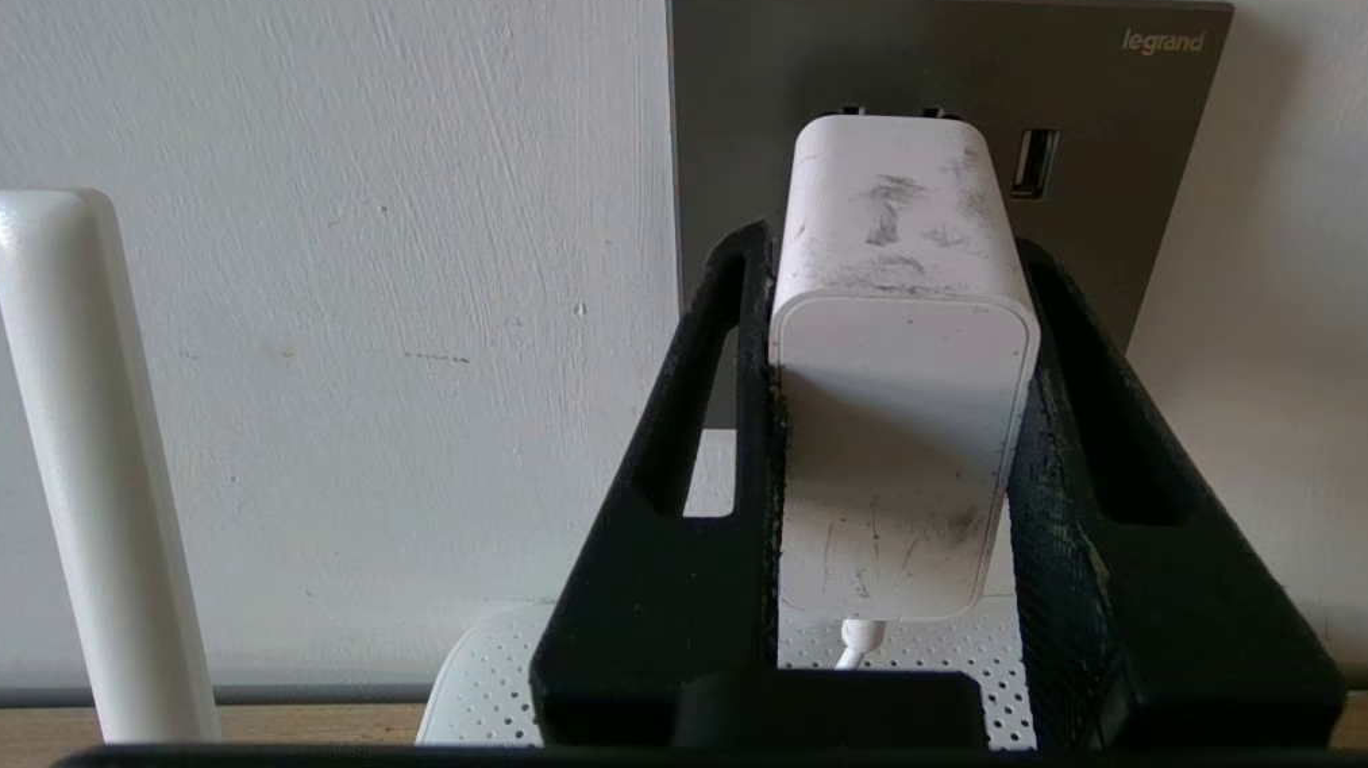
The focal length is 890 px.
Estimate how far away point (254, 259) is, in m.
0.17
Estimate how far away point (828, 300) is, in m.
0.09
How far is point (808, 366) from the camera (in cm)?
9.9
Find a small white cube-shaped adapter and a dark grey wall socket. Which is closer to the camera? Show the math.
Small white cube-shaped adapter: at (904, 327), depth ~ 9.6 cm
Dark grey wall socket: at (1071, 70), depth ~ 14.1 cm
Comparison: 9.6 < 14.1
Closer: small white cube-shaped adapter
